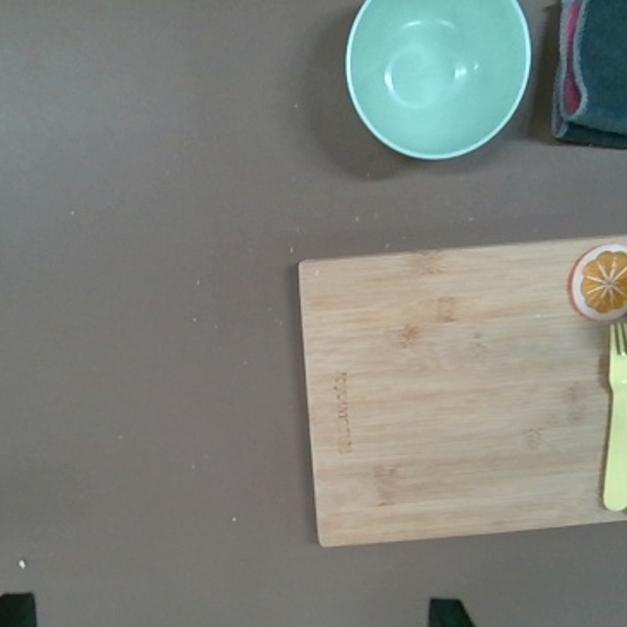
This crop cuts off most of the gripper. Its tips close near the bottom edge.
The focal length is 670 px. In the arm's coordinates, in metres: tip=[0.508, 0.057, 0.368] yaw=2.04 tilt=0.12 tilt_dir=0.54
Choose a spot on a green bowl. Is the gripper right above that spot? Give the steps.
Green bowl: pixel (440, 38)
Where the gripper would land: (260, 339)
Error right in the image: about 0.128 m
Error up in the image: about 0.214 m
Image right, in the arm's axes = (cos(yaw), sin(yaw)) = (cos(2.04), sin(2.04)) = (-0.452, 0.892)
Image up, in the arm's axes = (-sin(yaw), cos(yaw)) = (-0.892, -0.452)
Move = error right * image right + error up * image up = 0.128 * (-0.452, 0.892) + 0.214 * (-0.892, -0.452) = (-0.249, 0.017) m
Target = tip + move = (0.508, 0.057) + (-0.249, 0.017) = (0.259, 0.074) m
Length of the move = sqrt((-0.249)^2 + 0.017^2) = 0.250 m
Lined up (within 0.02 m)? 0.250 >= 0.02, so no
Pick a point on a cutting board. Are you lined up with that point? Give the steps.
Cutting board: pixel (456, 370)
Where the gripper would land: (260, 339)
Error right in the image: about 0.153 m
Error up in the image: about -0.024 m
Image right, in the arm's axes = (cos(yaw), sin(yaw)) = (cos(2.04), sin(2.04)) = (-0.452, 0.892)
Image up, in the arm's axes = (-sin(yaw), cos(yaw)) = (-0.892, -0.452)
Move = error right * image right + error up * image up = 0.153 * (-0.452, 0.892) + (-0.024) * (-0.892, -0.452) = (-0.048, 0.147) m
Target = tip + move = (0.508, 0.057) + (-0.048, 0.147) = (0.460, 0.204) m
Length of the move = sqrt((-0.048)^2 + 0.147^2) = 0.155 m
Lined up (within 0.02 m)? 0.155 >= 0.02, so no
